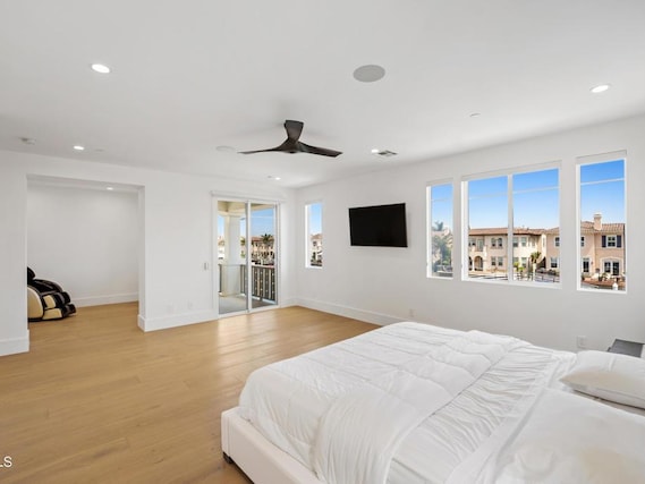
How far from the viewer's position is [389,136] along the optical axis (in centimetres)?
381

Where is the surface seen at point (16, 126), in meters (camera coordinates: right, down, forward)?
(-3.21, -1.22, 3.43)

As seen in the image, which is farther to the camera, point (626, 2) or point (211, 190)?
point (211, 190)

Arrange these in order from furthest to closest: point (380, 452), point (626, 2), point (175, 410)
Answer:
point (175, 410) > point (626, 2) > point (380, 452)

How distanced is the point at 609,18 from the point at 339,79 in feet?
5.36

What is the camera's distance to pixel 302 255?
24.1ft

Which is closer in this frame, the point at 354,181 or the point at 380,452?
the point at 380,452

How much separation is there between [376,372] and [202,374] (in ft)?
7.66

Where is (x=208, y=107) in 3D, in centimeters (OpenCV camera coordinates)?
(-105, -124, 297)

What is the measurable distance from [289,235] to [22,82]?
5189 mm

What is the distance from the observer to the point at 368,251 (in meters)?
5.89

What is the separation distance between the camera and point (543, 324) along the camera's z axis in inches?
151

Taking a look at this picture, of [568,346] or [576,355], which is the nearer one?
[576,355]

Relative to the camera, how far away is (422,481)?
1.24m

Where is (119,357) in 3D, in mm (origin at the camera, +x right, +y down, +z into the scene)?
(-2557, 1459, 4104)

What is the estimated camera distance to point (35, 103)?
290cm

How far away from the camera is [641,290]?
321 cm

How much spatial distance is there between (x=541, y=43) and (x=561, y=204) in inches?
92.1

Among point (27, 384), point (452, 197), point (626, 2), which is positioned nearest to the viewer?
point (626, 2)

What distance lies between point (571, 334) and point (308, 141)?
378cm

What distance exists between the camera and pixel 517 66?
228 cm

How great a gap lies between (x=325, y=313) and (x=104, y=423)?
4.36 metres

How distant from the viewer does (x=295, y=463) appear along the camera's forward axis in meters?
1.65
